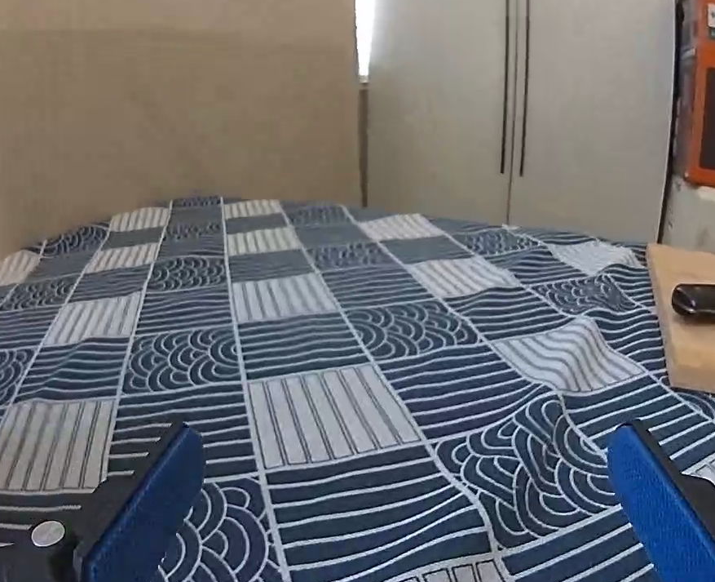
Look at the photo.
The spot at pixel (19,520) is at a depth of 16.5 cm.
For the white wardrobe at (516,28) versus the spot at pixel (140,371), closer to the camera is the spot at pixel (140,371).
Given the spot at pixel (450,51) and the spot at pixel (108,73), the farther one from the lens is the spot at pixel (450,51).
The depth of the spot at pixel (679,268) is 37.9 cm.
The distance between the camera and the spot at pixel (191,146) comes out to 71.5 cm.
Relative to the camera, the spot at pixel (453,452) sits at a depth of 21.5 cm.
